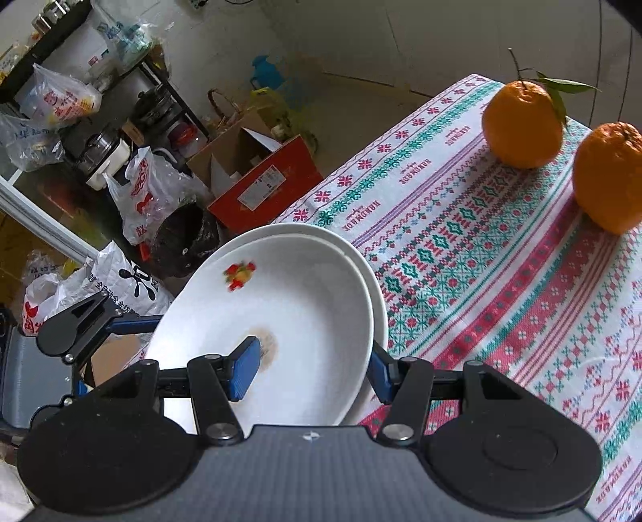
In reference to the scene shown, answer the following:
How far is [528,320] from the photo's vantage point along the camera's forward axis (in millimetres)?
166

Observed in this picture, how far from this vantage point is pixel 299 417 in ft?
0.469

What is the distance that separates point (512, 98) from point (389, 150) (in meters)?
0.141

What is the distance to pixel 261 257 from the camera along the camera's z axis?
21.0 cm

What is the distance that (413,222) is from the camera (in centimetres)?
23.7

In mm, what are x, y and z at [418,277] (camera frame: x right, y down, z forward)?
(80, 1, 214)

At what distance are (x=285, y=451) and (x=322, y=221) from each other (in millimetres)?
236

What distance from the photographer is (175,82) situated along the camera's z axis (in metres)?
1.171

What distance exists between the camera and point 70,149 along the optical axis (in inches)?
39.77

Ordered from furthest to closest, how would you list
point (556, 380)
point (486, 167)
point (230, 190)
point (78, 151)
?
point (78, 151)
point (230, 190)
point (486, 167)
point (556, 380)

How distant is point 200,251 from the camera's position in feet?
2.768

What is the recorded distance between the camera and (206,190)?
1.005m

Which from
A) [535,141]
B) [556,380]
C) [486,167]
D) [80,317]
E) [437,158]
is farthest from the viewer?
[437,158]

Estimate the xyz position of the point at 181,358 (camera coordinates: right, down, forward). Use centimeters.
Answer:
(-9.0, 5.7, 19.0)

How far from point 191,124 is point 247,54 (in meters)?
0.528

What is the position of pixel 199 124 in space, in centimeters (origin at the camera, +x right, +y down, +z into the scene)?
(-49.7, -67.8, 114.9)

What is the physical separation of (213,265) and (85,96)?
42.92 inches

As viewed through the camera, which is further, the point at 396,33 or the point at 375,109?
the point at 375,109

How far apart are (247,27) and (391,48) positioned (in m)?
0.827

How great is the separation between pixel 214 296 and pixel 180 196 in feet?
3.170

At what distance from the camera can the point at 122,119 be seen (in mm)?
1052

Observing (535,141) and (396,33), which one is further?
(396,33)
